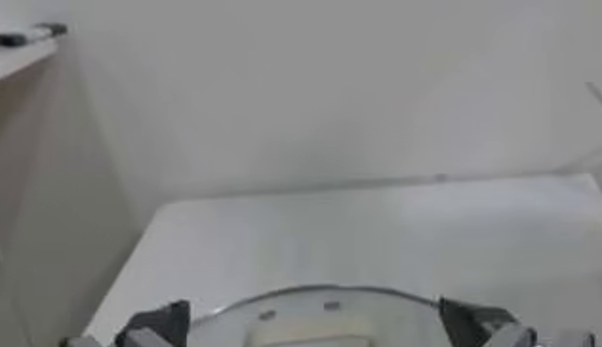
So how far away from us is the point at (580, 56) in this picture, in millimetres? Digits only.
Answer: 674
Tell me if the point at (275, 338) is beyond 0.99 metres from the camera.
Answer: Nope.
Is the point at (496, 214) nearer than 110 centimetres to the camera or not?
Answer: Yep.
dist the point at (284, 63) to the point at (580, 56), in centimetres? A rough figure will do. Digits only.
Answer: 32
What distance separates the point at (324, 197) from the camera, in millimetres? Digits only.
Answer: 728
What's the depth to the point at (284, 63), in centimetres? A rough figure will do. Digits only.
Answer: 71
